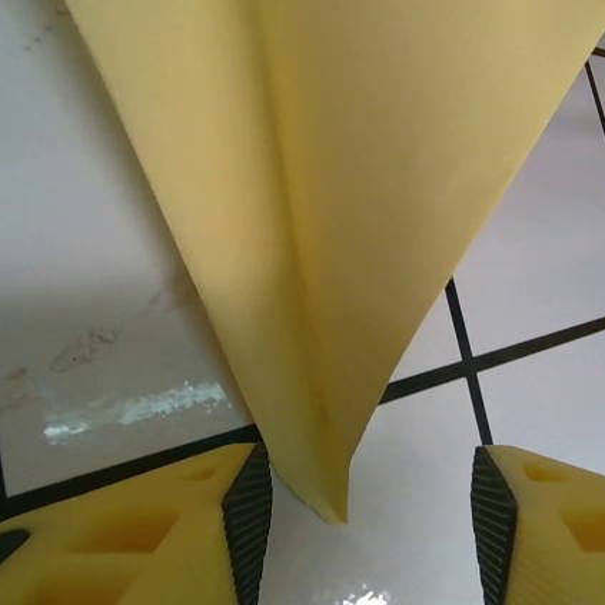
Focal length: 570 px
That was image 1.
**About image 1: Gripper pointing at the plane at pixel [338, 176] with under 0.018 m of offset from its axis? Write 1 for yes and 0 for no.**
0

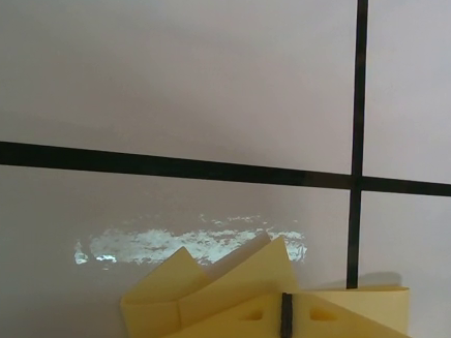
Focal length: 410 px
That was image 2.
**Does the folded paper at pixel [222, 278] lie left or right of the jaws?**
left

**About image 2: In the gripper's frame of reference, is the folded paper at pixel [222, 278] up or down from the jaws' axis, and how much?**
up: 0.01 m

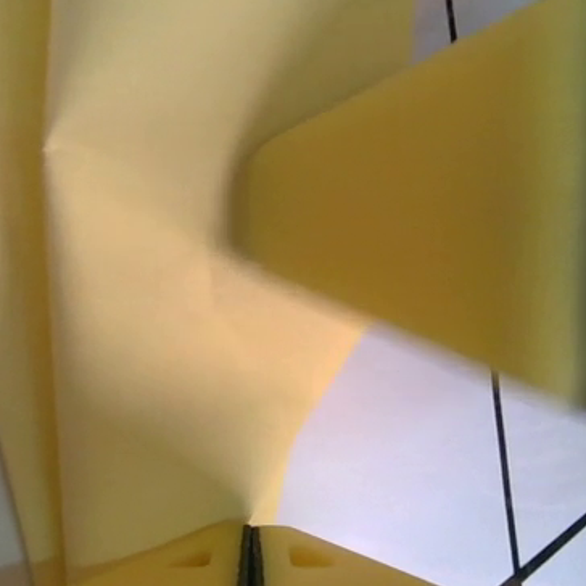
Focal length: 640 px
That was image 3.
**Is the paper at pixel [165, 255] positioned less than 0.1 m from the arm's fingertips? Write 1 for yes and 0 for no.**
1

